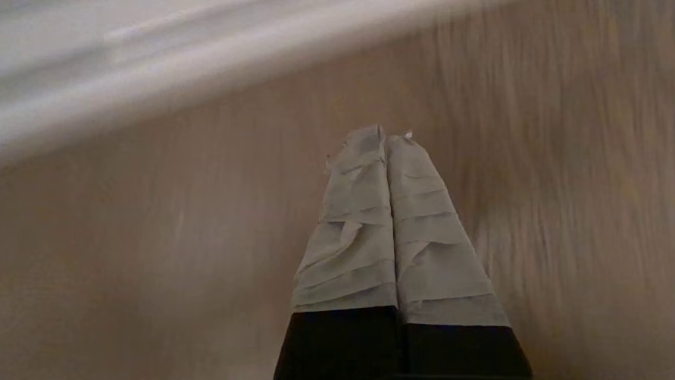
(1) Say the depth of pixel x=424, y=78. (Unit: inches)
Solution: 15
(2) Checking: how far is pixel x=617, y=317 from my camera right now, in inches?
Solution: 21
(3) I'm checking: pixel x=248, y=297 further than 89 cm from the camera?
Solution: no
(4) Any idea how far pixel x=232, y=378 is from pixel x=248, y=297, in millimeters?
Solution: 69
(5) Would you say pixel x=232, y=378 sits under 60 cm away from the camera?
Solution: yes
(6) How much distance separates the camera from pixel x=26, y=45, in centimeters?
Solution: 23
